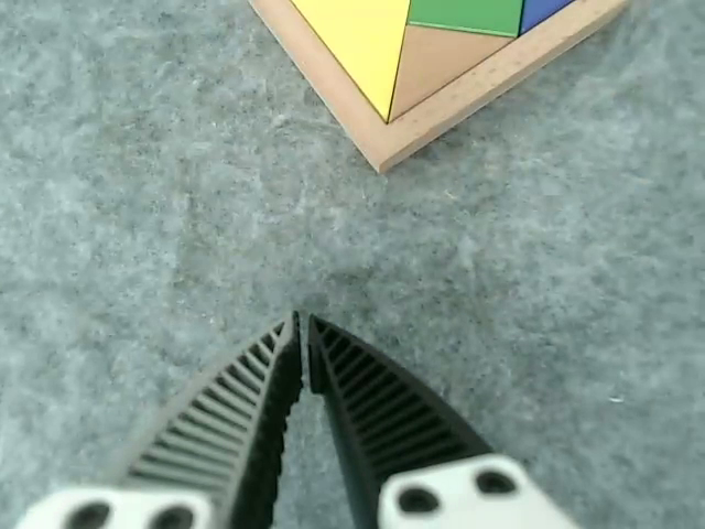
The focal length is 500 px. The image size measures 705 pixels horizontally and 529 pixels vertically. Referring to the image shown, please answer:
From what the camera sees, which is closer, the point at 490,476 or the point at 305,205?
the point at 490,476

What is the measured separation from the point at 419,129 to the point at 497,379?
0.263 feet

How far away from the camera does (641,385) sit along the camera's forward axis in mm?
141

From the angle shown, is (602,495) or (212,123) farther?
(212,123)

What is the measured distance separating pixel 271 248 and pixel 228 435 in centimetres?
7.9

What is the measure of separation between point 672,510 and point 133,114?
20.6 cm

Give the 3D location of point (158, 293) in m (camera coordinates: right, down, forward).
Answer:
(-0.062, 0.008, 0.159)

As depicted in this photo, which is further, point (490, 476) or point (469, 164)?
point (469, 164)

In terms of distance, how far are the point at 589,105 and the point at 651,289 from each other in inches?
2.43

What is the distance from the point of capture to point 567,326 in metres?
0.146

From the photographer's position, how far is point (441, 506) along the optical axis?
7.0cm

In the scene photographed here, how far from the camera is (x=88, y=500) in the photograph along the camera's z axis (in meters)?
0.072

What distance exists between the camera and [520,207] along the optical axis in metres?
0.156

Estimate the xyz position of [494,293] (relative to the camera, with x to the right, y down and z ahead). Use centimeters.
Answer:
(4.3, 0.8, 15.0)

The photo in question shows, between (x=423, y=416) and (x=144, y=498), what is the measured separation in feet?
0.158

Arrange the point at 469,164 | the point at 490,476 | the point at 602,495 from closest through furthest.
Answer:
the point at 490,476
the point at 602,495
the point at 469,164

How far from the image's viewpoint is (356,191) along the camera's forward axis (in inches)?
6.35

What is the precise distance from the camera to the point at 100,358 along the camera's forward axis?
15.6cm

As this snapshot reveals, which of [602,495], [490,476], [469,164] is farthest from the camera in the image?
[469,164]

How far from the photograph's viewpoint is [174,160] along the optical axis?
169mm

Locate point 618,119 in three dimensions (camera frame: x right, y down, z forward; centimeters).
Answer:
(8.5, -4.7, 16.0)

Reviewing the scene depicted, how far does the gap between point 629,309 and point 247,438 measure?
117mm

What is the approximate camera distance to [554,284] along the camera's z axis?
150 mm
